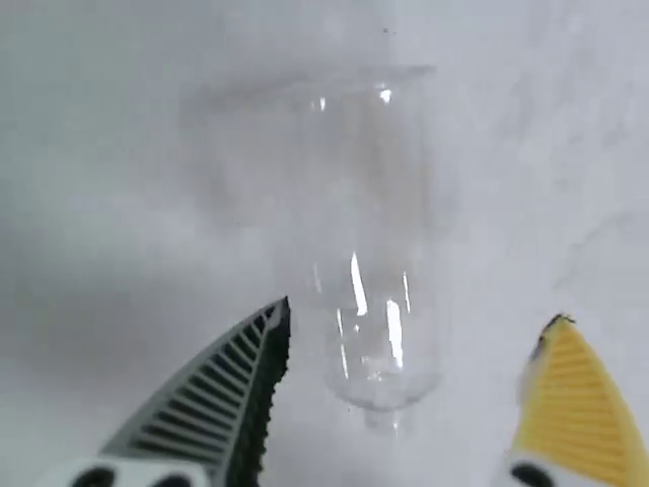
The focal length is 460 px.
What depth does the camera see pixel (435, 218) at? Roughly 0.144 meters from the viewpoint.
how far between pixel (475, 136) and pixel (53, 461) 0.201 meters
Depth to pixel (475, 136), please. Close to 0.133 meters.
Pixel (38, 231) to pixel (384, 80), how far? roughly 0.116 meters
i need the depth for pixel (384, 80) I'd say 0.126 meters.
